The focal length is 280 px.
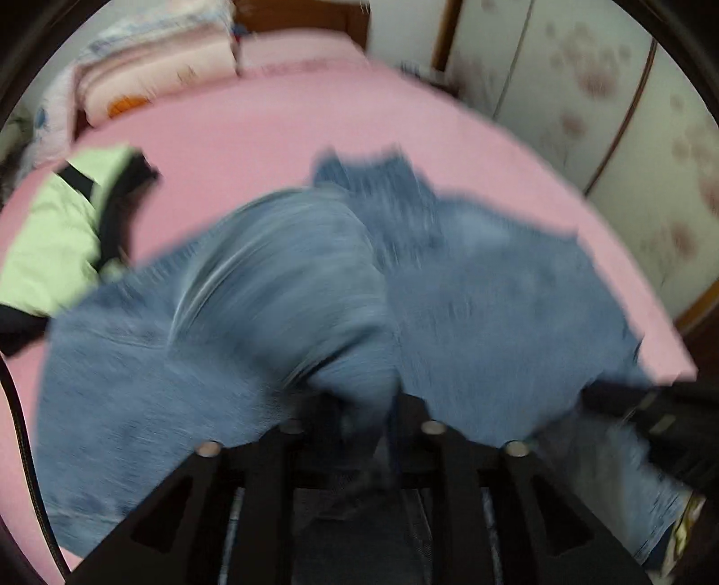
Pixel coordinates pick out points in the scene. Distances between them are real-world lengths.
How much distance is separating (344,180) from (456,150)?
0.280 metres

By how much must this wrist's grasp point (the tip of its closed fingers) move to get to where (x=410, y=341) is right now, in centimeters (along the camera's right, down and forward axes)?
(4.0, -0.7, 7.8)

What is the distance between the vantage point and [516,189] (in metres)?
0.384

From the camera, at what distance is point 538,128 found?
946 millimetres

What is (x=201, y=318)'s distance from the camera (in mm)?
113

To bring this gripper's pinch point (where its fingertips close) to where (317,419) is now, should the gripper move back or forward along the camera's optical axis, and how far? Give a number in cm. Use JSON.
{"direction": "back", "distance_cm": 4.8}

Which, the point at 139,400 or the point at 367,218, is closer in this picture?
the point at 139,400

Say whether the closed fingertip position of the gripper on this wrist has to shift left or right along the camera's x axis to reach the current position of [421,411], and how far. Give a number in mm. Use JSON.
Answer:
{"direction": "right", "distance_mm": 21}

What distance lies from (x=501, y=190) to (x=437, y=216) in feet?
0.599

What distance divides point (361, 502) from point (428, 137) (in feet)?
1.825

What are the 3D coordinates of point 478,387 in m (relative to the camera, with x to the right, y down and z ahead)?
(0.091, 0.063, 0.192)

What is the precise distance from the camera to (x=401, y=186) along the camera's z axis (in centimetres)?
29.7

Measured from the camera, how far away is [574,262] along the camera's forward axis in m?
0.284

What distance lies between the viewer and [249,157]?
34.1cm

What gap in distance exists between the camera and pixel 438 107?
0.623 meters

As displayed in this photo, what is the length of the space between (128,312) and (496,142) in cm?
73.8

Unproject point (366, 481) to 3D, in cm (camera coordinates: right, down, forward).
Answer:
(0.5, 10.7, 14.5)

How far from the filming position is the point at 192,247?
219mm

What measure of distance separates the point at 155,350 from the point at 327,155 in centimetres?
27.3

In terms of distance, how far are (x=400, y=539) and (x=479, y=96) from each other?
1892mm

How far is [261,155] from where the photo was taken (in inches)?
13.59

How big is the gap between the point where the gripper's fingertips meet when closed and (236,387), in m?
0.080

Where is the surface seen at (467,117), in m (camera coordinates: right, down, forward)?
(0.310, -0.532, 0.614)

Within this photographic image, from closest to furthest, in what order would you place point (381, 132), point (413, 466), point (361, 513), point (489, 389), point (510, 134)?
point (413, 466)
point (361, 513)
point (489, 389)
point (381, 132)
point (510, 134)

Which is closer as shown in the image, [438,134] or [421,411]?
[421,411]

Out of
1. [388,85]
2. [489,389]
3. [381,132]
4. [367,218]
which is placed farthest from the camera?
[388,85]

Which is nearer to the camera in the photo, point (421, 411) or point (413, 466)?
point (413, 466)
